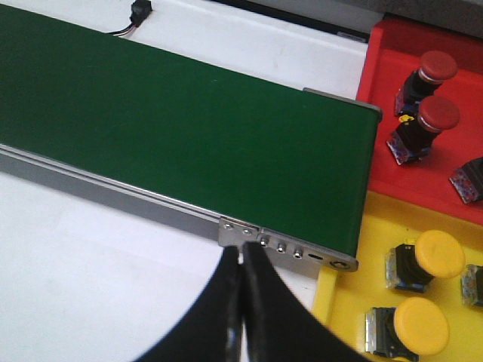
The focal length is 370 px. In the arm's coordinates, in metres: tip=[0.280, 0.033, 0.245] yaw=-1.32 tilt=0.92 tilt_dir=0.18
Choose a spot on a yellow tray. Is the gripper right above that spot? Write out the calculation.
Yellow tray: pixel (346, 296)
Going straight down, the gripper lands at: (224, 356)
Error right in the image ≈ 0.109 m
Error up in the image ≈ 0.047 m
Image right, in the arm's axes = (cos(yaw), sin(yaw)) = (cos(-1.32), sin(-1.32)) = (0.248, -0.969)
Image up, in the arm's axes = (-sin(yaw), cos(yaw)) = (0.969, 0.248)
Move = error right · image right + error up · image up = 0.109 · (0.248, -0.969) + 0.047 · (0.969, 0.248) = (0.073, -0.094) m
New position = tip + move = (0.280, 0.033) + (0.073, -0.094) = (0.353, -0.061) m
Distance to move = √(0.073² + (-0.094)²) = 0.119 m
Lined up (within 0.02 m)? 0.119 ≥ 0.02, so no
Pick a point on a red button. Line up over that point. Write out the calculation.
Red button: pixel (438, 64)
Going straight down, the gripper lands at: (224, 356)
Error right in the image ≈ 0.211 m
Error up in the image ≈ 0.254 m
Image right, in the arm's axes = (cos(yaw), sin(yaw)) = (cos(-1.32), sin(-1.32)) = (0.248, -0.969)
Image up, in the arm's axes = (-sin(yaw), cos(yaw)) = (0.969, 0.248)
Move = error right · image right + error up · image up = 0.211 · (0.248, -0.969) + 0.254 · (0.969, 0.248) = (0.298, -0.141) m
New position = tip + move = (0.280, 0.033) + (0.298, -0.141) = (0.578, -0.108) m
Distance to move = √(0.298² + (-0.141)²) = 0.330 m
Lined up before the move (within 0.02 m)? 0.330 ≥ 0.02, so no
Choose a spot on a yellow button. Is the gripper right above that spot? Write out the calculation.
Yellow button: pixel (421, 327)
Going straight down, the gripper lands at: (224, 356)
Error right in the image ≈ 0.132 m
Error up in the image ≈ 0.008 m
Image right, in the arm's axes = (cos(yaw), sin(yaw)) = (cos(-1.32), sin(-1.32)) = (0.248, -0.969)
Image up, in the arm's axes = (-sin(yaw), cos(yaw)) = (0.969, 0.248)
Move = error right · image right + error up · image up = 0.132 · (0.248, -0.969) + 0.008 · (0.969, 0.248) = (0.040, -0.126) m
New position = tip + move = (0.280, 0.033) + (0.040, -0.126) = (0.320, -0.093) m
Distance to move = √(0.040² + (-0.126)²) = 0.132 m
Lined up (within 0.02 m)? 0.132 ≥ 0.02, so no
